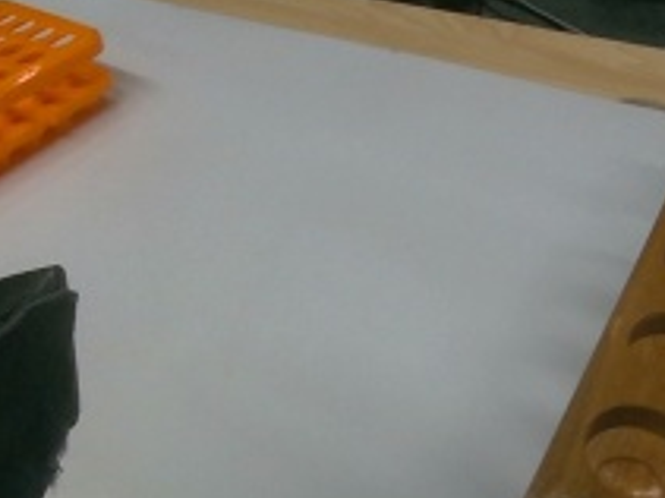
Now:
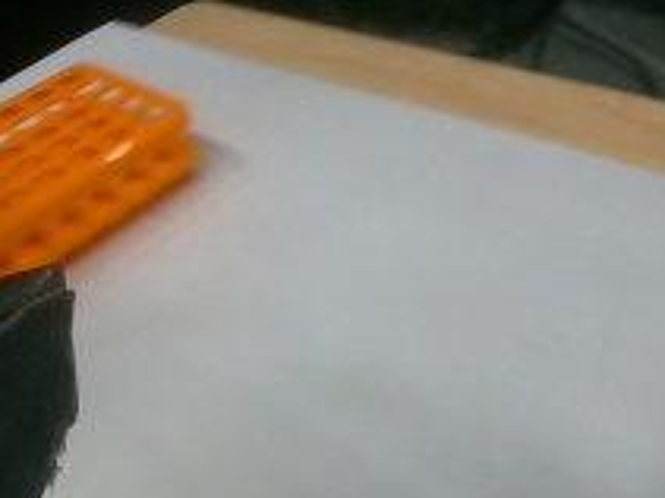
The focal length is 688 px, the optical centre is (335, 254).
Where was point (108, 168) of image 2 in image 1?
[19, 89]
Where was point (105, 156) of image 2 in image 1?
[16, 78]
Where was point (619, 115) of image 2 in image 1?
[513, 42]
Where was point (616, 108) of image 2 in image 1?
[510, 37]
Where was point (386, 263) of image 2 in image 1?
[287, 167]
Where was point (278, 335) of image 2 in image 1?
[184, 231]
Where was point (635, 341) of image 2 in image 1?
[507, 218]
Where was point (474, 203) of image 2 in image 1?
[372, 114]
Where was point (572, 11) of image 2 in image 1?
out of view
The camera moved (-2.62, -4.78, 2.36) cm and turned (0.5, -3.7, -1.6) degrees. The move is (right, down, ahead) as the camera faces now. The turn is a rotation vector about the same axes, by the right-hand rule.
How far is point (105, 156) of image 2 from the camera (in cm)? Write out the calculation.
Same point in image 1: (16, 78)
Lens distortion: small
With the camera's turn undone = (16, 78) rotated by (-0.5, 3.7, 1.6) degrees = (74, 81)
Parallax in y = 81 - 156 = -75 px
Pixels from centre = 81 - 254 = -173 px
Depth = (focal length * move down - pixels from centre * move ahead) / parallax = (688 * (-4.78) - (-173) * 2.36) / (-75) = (-3288.64 - (-408.28)) / (-75) = -2880.36 / (-75) = 38.4 cm
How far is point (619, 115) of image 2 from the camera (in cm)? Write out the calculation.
Same point in image 1: (513, 42)
Lens distortion: small
With the camera's turn undone = (513, 42) rotated by (-0.5, 3.7, 1.6) degrees = (567, 50)
Parallax in y = 50 - 115 = -65 px
Pixels from centre = 50 - 254 = -204 px
Depth = (focal length * move down - pixels from centre * move ahead) / parallax = (688 * (-4.78) - (-204) * 2.36) / (-65) = (-3288.64 - (-481.44)) / (-65) = -2807.2 / (-65) = 43.2 cm
